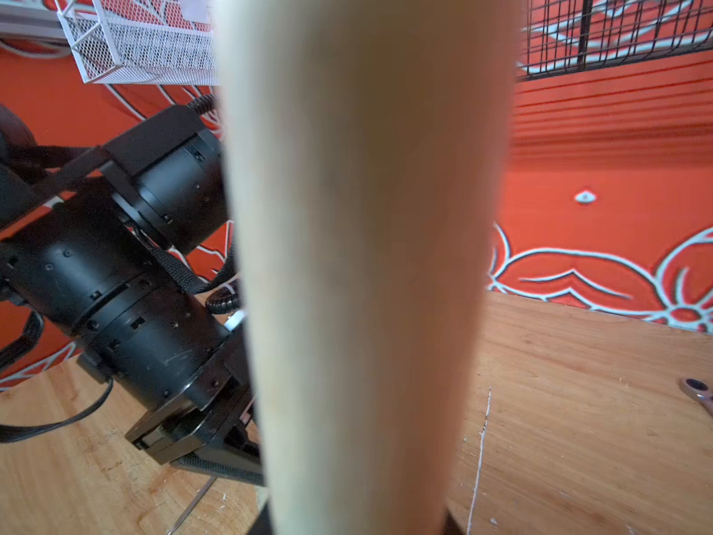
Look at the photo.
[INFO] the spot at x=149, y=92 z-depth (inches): 21
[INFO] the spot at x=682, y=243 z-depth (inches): 14
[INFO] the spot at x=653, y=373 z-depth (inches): 12
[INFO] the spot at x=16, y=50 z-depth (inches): 16
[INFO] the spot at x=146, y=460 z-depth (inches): 11
